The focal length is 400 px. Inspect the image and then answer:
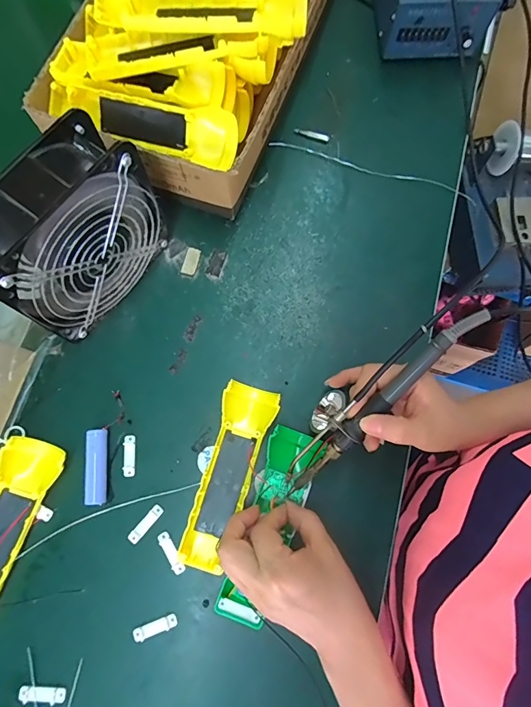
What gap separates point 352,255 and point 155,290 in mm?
215

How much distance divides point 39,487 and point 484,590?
35.3 centimetres

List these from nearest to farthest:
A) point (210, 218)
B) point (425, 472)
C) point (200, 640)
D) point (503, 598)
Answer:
point (503, 598), point (200, 640), point (425, 472), point (210, 218)

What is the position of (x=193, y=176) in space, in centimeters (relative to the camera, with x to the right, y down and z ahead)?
(-6.7, -16.7, 37.9)

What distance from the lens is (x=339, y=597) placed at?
0.282 meters

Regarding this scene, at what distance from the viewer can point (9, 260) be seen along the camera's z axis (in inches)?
10.91

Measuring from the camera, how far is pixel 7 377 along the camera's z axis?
0.394 meters

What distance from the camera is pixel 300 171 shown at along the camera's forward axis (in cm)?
46.7

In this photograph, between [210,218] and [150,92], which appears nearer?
[150,92]

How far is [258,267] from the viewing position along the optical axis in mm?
434

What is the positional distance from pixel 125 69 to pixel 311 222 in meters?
0.226

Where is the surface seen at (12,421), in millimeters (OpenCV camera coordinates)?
(-244, 66, 389)

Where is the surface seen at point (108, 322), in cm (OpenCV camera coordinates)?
(-16.2, -3.2, 41.6)

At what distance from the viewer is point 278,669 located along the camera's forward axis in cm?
34.8

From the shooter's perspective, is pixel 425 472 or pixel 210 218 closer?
pixel 425 472

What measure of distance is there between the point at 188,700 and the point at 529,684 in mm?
277

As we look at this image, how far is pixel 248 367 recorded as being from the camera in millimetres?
407

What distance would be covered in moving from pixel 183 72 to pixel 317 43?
0.226m

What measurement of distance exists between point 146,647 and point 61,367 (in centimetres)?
26.5

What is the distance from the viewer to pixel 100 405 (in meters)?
0.394

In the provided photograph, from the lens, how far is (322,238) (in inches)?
17.44

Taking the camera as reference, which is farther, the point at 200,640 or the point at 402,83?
the point at 402,83

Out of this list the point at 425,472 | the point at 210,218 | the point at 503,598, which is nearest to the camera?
the point at 503,598
